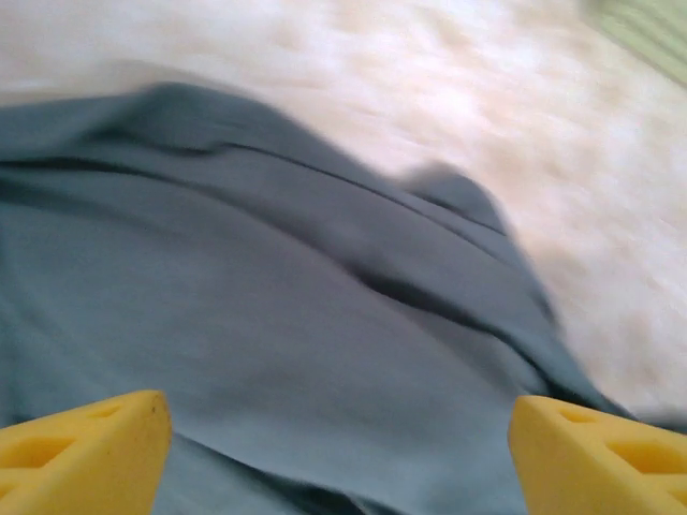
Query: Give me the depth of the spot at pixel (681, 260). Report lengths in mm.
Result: Looks like 429 millimetres.
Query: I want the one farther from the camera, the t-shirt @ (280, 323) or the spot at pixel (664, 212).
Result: I think the spot at pixel (664, 212).
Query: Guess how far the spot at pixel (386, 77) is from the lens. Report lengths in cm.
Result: 29.4 centimetres, roughly.
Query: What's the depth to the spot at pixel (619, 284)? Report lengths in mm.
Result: Approximately 386 millimetres.
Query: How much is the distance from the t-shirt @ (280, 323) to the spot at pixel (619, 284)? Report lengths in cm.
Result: The distance is about 33.2 centimetres.
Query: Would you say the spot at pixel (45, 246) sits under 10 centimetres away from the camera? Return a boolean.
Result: False
